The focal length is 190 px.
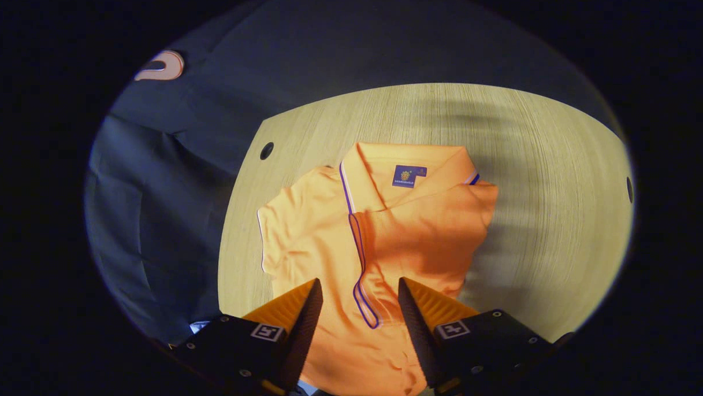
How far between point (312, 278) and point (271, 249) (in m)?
0.107

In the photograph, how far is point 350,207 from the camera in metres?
0.235

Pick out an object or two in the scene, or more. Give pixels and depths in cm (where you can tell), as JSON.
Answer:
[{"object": "table", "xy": [550, 224]}, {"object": "sleeve", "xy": [290, 229], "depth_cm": 27.7}, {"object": "shirt", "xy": [383, 241], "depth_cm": 19.2}]

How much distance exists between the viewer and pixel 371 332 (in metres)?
0.163

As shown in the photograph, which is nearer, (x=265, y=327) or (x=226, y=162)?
(x=265, y=327)

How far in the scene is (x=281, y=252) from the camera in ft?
0.900

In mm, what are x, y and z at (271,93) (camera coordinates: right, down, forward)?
(-189, -280, 341)

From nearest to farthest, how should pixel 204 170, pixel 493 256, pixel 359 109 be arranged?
1. pixel 493 256
2. pixel 359 109
3. pixel 204 170

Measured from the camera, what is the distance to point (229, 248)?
379 mm

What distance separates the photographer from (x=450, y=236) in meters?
0.155

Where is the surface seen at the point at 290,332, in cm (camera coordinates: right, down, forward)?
(-3.1, 7.4, 6.4)

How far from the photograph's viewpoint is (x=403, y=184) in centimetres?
21.2

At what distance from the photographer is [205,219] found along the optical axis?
70.0 cm

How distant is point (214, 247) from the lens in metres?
0.795

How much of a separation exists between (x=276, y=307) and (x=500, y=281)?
0.655 feet

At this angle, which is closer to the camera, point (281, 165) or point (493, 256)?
point (493, 256)

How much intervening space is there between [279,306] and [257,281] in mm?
264

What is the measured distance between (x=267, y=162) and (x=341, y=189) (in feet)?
0.755
